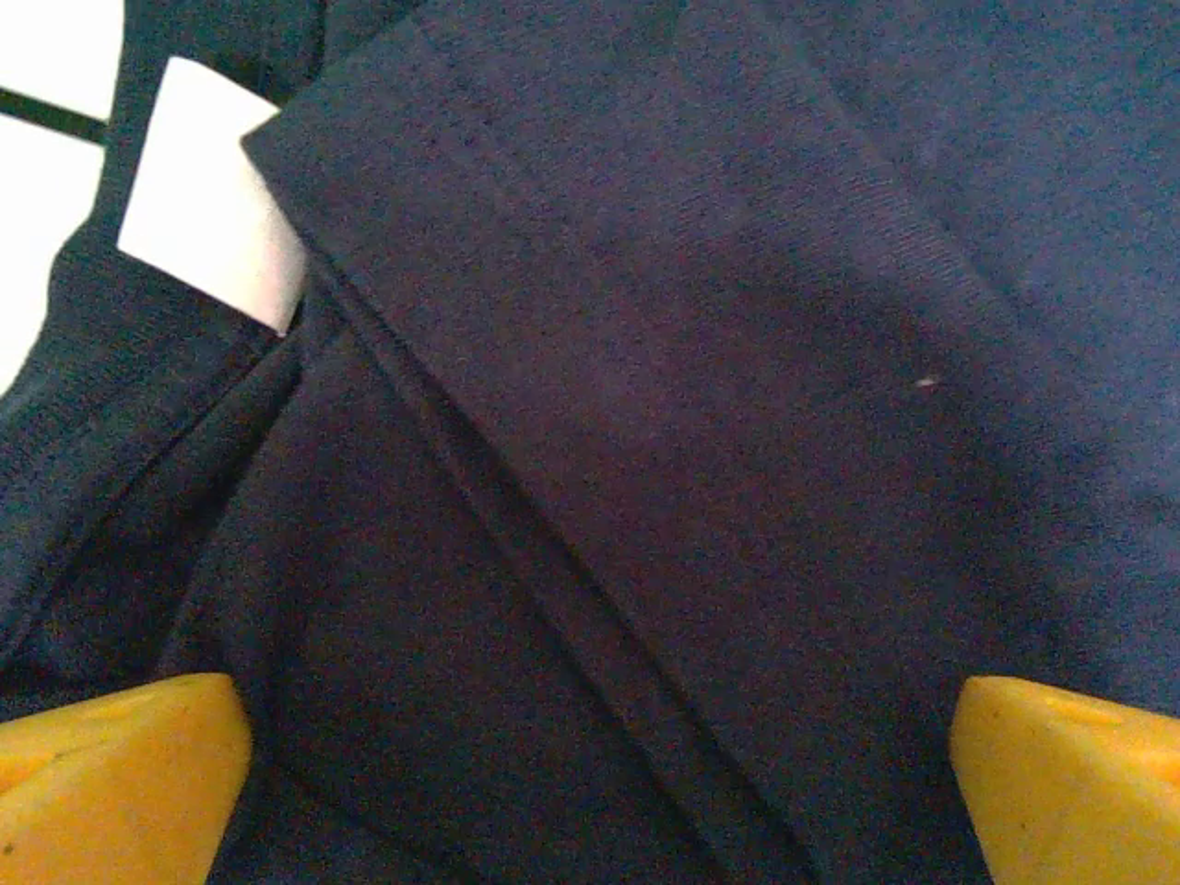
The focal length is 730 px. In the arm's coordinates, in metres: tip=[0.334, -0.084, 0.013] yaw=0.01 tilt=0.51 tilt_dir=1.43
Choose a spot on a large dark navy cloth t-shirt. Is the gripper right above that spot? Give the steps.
Large dark navy cloth t-shirt: at (710, 410)
Going straight down, the gripper lands at: (594, 701)
Offset right in the picture ≈ 0.016 m
Offset up in the picture ≈ 0.040 m
Picture right, in the arm's axes = (cos(yaw), sin(yaw)) = (cos(0.01), sin(0.01)) = (1.000, 0.010)
Picture up, in the arm's axes = (-sin(yaw), cos(yaw)) = (-0.010, 1.000)
Move = offset right × picture right + offset up × picture up = 0.016 × (1.000, 0.010) + 0.040 × (-0.010, 1.000) = (0.016, 0.040) m
Target = tip + move = (0.334, -0.084) + (0.016, 0.040) = (0.350, -0.044) m
Distance to move = √(0.016² + 0.040²) = 0.043 m
Lined up (within 0.02 m)? 0.043 ≥ 0.02, so no
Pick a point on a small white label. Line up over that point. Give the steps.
Small white label: at (203, 222)
Going straight down, the gripper lands at: (594, 701)
Offset right in the picture ≈ -0.051 m
Offset up in the picture ≈ 0.065 m
Picture right, in the arm's axes = (cos(yaw), sin(yaw)) = (cos(0.01), sin(0.01)) = (1.000, 0.010)
Picture up, in the arm's axes = (-sin(yaw), cos(yaw)) = (-0.010, 1.000)
Move = offset right × picture right + offset up × picture up = -0.051 × (1.000, 0.010) + 0.065 × (-0.010, 1.000) = (-0.052, 0.064) m
Target = tip + move = (0.334, -0.084) + (-0.052, 0.064) = (0.282, -0.020) m
Distance to move = √((-0.052)² + 0.064²) = 0.082 m
Lined up to begin with (within 0.02 m)? 0.082 ≥ 0.02, so no
